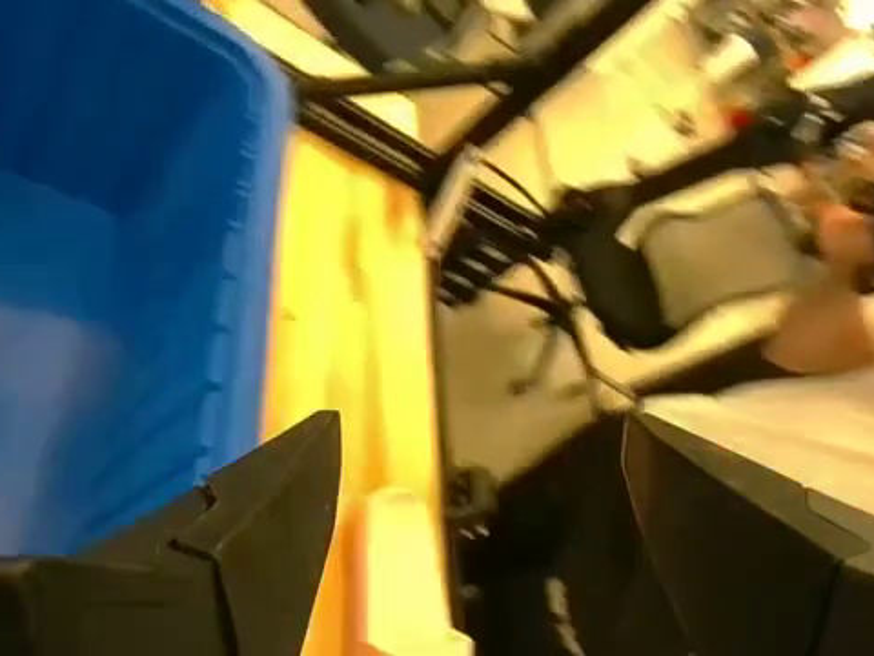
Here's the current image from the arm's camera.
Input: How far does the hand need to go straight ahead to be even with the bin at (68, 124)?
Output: That'd be 34.0 cm.
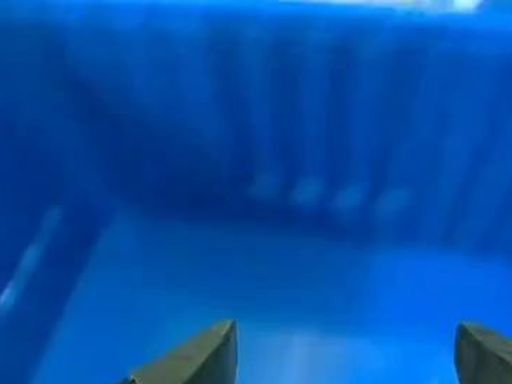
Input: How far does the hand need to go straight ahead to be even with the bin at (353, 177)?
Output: That'd be 22.5 cm.
